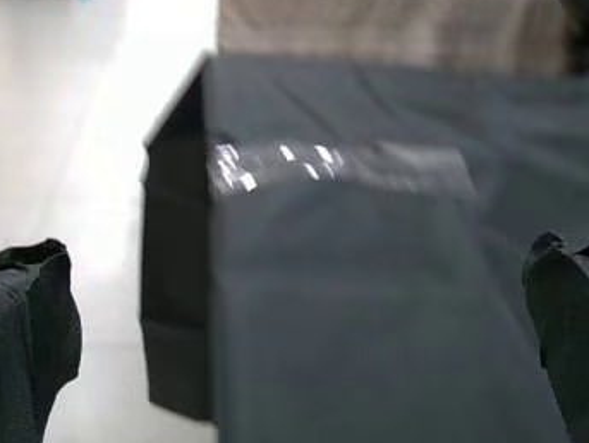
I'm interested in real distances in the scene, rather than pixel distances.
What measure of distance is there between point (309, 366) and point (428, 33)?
84.6 cm

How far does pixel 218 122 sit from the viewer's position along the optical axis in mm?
487

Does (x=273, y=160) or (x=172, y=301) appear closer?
(x=273, y=160)

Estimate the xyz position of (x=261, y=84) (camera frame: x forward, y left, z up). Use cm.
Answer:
(56.4, 2.8, 11.3)

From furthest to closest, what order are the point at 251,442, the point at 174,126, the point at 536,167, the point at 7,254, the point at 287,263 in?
the point at 174,126 > the point at 536,167 > the point at 287,263 > the point at 251,442 > the point at 7,254

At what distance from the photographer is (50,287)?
92 mm

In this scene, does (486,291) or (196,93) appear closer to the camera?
(486,291)

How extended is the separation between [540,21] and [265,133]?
0.736 m

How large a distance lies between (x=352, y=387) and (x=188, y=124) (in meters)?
0.407

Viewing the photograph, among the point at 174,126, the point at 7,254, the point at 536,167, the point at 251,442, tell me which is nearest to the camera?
the point at 7,254

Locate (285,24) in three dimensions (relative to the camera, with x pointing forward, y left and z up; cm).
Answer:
(102.4, 1.5, 29.5)

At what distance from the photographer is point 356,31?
3.396ft

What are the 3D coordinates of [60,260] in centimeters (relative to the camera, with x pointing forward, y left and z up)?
(9.7, 3.4, -0.6)

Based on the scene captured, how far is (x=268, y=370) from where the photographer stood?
29.1 centimetres

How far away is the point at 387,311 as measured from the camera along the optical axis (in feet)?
1.089

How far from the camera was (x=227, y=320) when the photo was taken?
0.314m

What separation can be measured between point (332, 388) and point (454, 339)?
0.225 feet

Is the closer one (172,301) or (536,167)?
(536,167)

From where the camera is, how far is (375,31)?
3.403ft

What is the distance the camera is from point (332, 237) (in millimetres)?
378

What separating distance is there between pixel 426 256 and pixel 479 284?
0.031 metres

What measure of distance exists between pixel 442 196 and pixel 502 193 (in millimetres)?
42

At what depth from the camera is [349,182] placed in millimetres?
430
